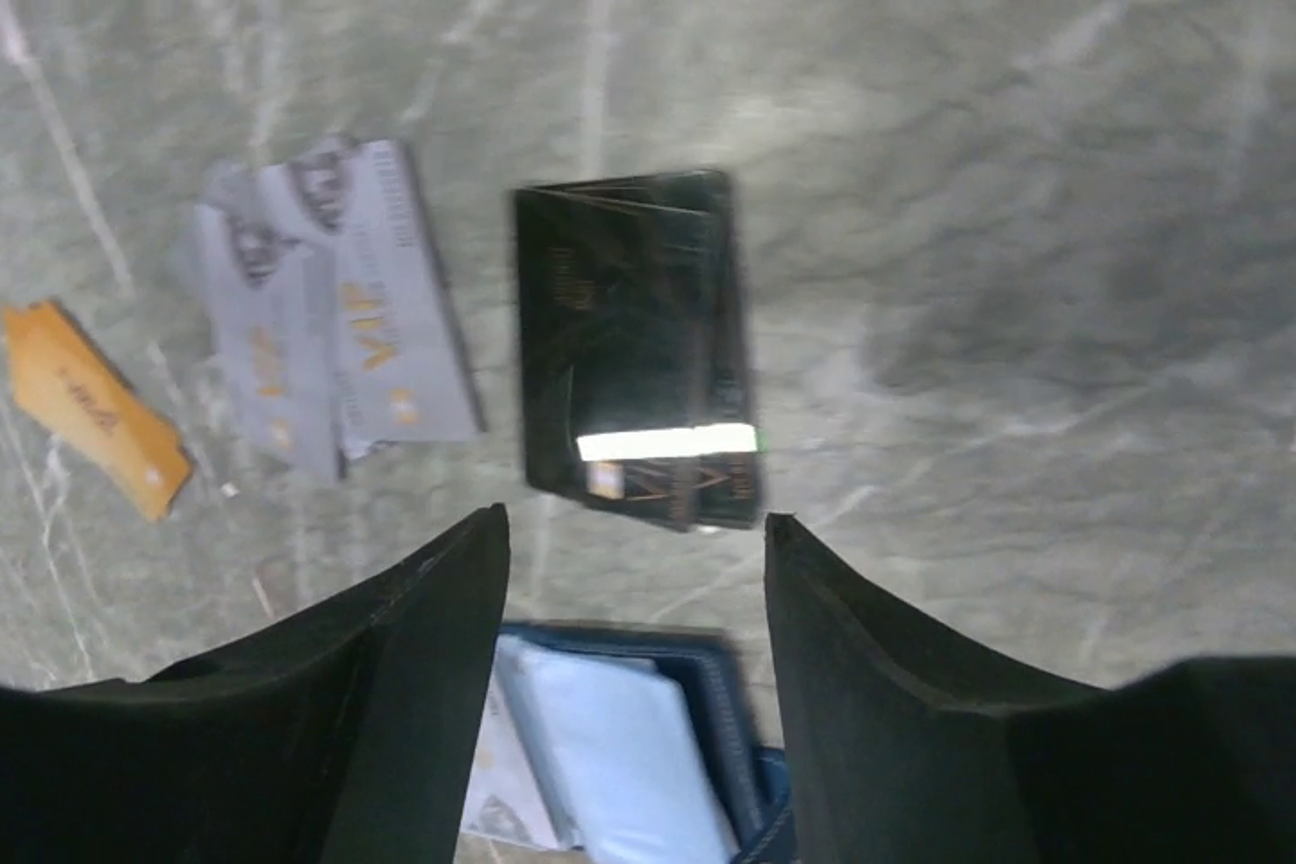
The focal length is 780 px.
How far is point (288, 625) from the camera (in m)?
0.09
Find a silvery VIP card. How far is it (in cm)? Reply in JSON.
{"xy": [337, 197], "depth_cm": 21.6}
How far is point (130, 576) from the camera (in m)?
0.37
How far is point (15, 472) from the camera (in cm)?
37.5
